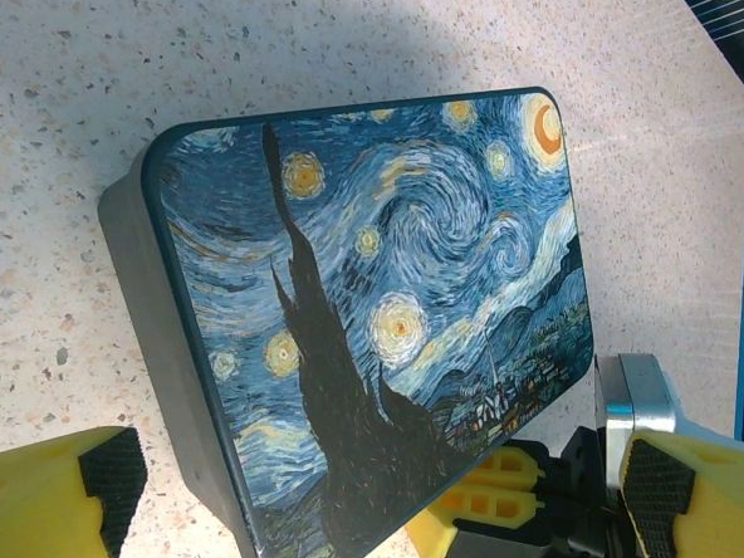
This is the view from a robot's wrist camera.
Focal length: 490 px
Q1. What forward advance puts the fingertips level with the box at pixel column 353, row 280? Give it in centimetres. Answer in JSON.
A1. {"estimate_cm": 5.8}

